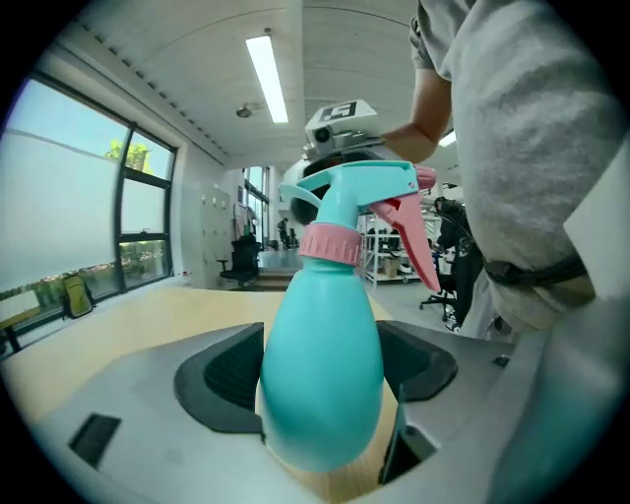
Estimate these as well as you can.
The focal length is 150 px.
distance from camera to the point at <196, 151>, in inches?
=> 79.0
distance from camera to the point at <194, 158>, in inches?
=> 78.9
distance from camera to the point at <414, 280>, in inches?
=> 112.3
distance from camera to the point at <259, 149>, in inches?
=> 110.8
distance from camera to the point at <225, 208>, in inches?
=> 102.9
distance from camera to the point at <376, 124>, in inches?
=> 5.3
